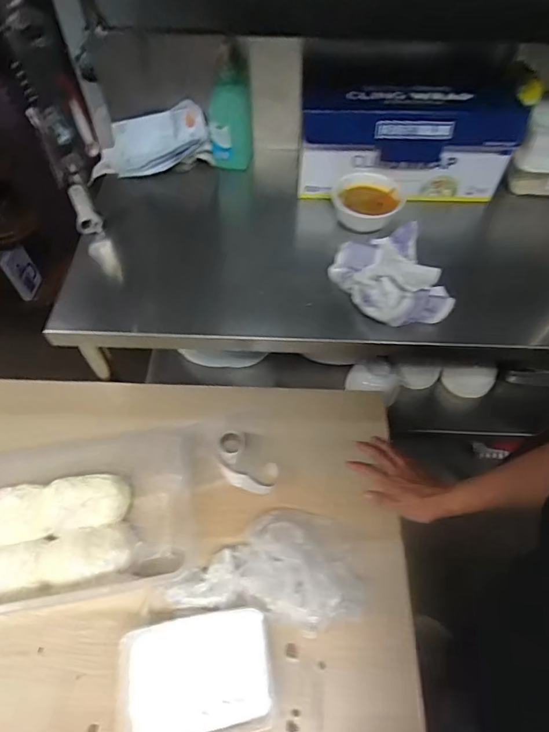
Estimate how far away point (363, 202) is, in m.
0.723
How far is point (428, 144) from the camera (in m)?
0.709
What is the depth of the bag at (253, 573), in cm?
58.3
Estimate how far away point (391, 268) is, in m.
0.656
